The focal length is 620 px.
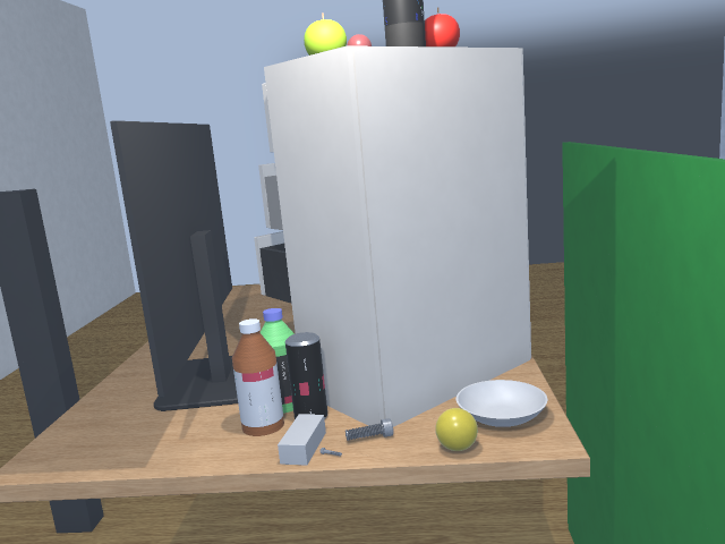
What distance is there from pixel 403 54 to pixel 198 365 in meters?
0.716

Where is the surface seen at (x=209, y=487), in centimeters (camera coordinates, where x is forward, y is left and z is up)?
(84.3, 20.8, -29.3)

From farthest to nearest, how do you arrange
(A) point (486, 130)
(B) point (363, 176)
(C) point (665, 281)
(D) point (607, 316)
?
(D) point (607, 316) > (C) point (665, 281) > (A) point (486, 130) > (B) point (363, 176)

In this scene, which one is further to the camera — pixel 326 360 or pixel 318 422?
pixel 326 360

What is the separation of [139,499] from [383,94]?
2134mm

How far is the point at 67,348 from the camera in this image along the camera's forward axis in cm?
215.6

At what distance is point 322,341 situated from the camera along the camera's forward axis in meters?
0.985

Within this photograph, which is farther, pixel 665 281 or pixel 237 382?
pixel 665 281

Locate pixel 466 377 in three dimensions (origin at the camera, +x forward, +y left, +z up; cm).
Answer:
(101.7, -17.0, -17.3)

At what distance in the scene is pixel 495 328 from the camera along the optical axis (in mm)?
1050

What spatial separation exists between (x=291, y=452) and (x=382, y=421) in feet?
0.453

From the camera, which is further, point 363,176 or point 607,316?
point 607,316

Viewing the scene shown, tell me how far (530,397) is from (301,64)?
59.4 centimetres

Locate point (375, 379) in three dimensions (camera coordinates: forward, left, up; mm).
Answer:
(895, -19, -154)

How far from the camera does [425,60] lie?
87.5 centimetres

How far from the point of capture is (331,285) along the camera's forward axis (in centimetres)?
93.2

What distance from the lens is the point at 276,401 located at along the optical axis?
0.938 meters

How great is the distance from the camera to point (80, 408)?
42.98 inches

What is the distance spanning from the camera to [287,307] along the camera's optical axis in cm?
160.7

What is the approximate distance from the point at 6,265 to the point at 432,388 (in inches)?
65.03

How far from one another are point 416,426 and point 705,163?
0.581 meters

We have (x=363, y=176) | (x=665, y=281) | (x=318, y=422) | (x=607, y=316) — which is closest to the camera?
(x=363, y=176)

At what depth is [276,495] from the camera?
7.726 ft
